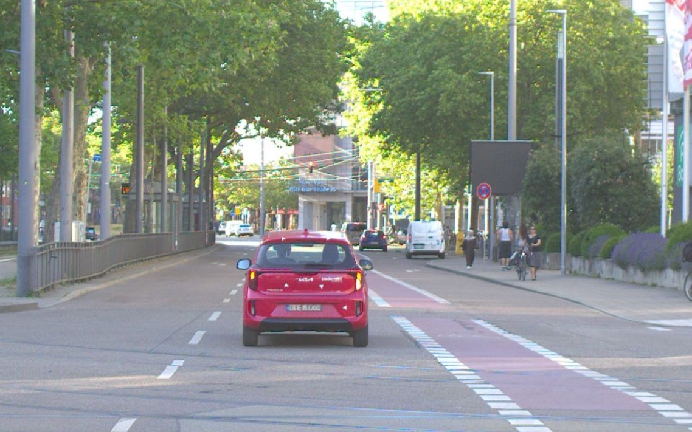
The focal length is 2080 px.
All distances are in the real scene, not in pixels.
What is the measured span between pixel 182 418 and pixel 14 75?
25.4m

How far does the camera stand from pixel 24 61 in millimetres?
42430

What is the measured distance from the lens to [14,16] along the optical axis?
42.8m

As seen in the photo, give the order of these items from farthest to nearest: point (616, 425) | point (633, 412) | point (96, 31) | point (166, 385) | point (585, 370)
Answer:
1. point (96, 31)
2. point (585, 370)
3. point (166, 385)
4. point (633, 412)
5. point (616, 425)

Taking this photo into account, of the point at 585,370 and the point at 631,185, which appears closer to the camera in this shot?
the point at 585,370

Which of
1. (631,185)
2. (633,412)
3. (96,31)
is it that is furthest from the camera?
(631,185)

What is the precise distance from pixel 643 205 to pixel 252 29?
26259mm

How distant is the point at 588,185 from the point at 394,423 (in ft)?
201

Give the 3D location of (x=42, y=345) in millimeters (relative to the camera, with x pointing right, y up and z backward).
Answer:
(-3809, -1612, -26035)

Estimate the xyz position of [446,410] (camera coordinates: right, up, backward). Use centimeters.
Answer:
(86, -165, -1780)

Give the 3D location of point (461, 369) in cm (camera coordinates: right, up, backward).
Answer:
(128, -169, -2310)

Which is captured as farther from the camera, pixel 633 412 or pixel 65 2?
pixel 65 2

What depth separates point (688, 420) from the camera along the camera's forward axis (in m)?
17.3

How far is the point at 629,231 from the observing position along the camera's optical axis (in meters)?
65.1

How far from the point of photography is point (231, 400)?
18.6 metres

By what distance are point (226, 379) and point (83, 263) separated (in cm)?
2472

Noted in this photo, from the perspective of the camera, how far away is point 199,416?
55.2 ft

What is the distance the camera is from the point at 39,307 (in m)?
35.0

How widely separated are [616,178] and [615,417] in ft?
160

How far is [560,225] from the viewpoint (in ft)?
254

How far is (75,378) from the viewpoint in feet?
68.5

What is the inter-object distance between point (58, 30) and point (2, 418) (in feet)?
93.4
